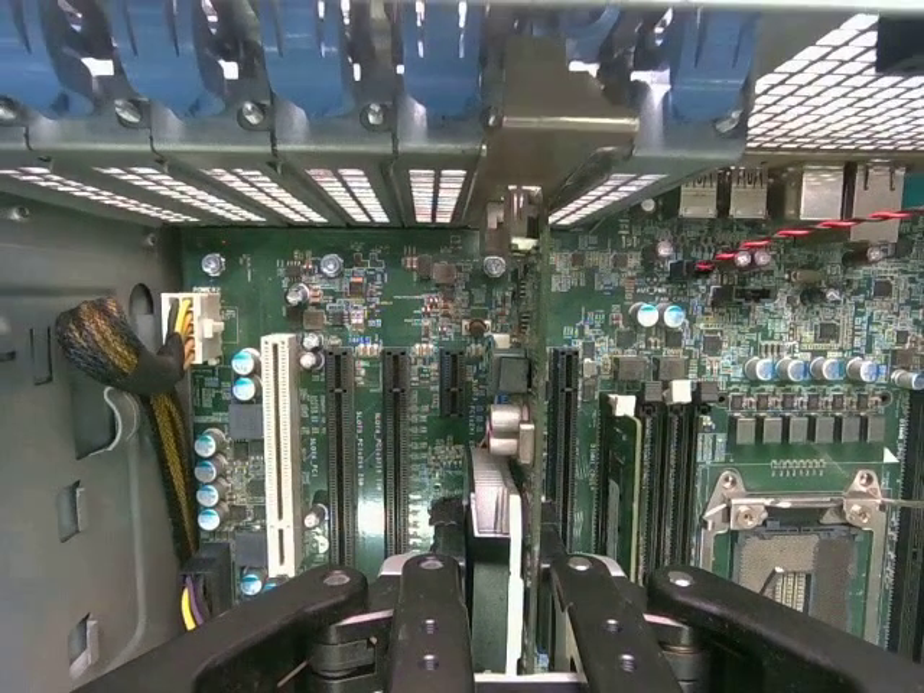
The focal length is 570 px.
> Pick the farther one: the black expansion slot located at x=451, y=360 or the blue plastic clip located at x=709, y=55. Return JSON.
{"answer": "black expansion slot"}
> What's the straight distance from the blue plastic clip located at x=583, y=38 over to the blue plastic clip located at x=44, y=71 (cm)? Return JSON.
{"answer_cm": 8.0}
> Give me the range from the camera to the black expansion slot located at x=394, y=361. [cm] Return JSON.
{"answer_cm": 20.2}
